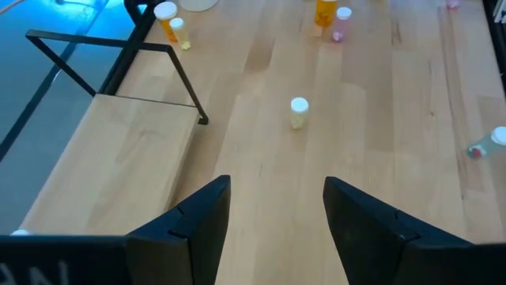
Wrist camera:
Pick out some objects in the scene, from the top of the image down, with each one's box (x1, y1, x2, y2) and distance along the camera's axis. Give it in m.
- pink vial: [332, 7, 352, 42]; 0.470 m
- white round lid: [336, 7, 352, 20]; 0.471 m
- small clear vial: [170, 17, 191, 51]; 0.495 m
- white round lid: [169, 17, 184, 30]; 0.496 m
- wooden shelf: [21, 94, 198, 234]; 0.385 m
- white round lid: [291, 97, 309, 112]; 0.393 m
- small clear vial: [290, 97, 309, 130]; 0.391 m

